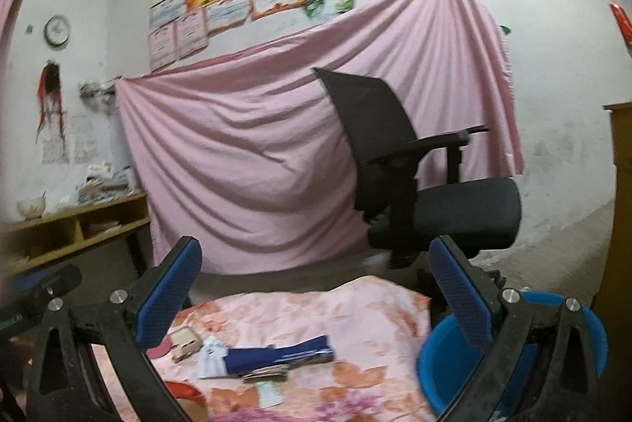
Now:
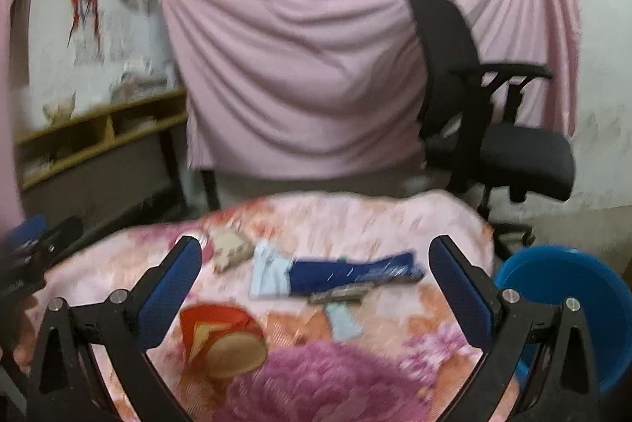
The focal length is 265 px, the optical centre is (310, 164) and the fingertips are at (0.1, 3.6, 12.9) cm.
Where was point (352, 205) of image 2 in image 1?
[282, 302]
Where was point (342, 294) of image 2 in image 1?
[265, 372]
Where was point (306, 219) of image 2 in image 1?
[246, 315]
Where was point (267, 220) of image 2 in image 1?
[215, 319]
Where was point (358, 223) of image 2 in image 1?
[287, 316]
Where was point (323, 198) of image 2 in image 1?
[259, 298]
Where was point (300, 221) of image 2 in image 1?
[241, 317]
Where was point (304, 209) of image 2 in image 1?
[244, 307]
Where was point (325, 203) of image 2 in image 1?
[260, 301]
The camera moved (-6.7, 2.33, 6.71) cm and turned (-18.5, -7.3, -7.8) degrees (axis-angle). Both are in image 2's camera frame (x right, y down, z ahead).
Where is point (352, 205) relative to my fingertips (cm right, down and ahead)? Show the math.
In image 1: (282, 302)
Lens distortion: too large to triangulate
Depth by eye: about 34.2 cm
Right of the camera = (x - centre x) * depth / focal length = (352 - 310) * 34.2 / 265 = 5.4 cm
Down from the camera = (y - centre y) * depth / focal length = (205 - 164) * 34.2 / 265 = 5.3 cm
From the fingertips = (right, down, depth) - fingertips = (5.4, 5.3, 34.2) - (0.1, 3.6, 12.9) = (5.3, 1.7, 21.3) cm
Between the fingers? no
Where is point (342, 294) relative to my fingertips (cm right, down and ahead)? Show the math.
In image 1: (265, 372)
Lens distortion: too large to triangulate
Depth by eye: about 20.8 cm
Right of the camera: about 2.7 cm
Down from the camera: about 11.3 cm
From the fingertips = (right, down, depth) - fingertips = (2.7, 11.3, 20.8) - (0.1, 3.6, 12.9) = (2.6, 7.7, 7.9) cm
Between the fingers? no
